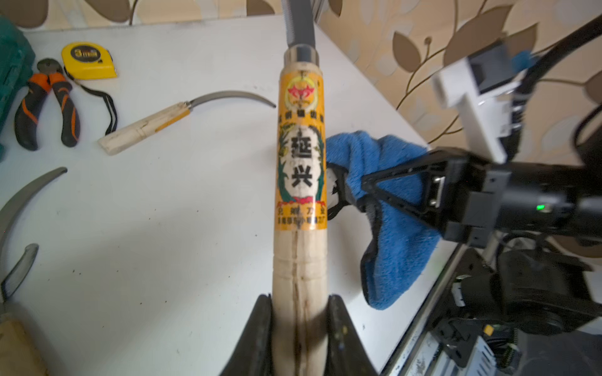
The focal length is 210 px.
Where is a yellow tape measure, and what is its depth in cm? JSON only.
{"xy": [86, 58], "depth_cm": 32.0}
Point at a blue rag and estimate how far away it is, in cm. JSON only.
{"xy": [396, 257], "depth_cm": 22.1}
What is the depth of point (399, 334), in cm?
30.8
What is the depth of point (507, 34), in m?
0.417
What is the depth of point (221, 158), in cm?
34.3
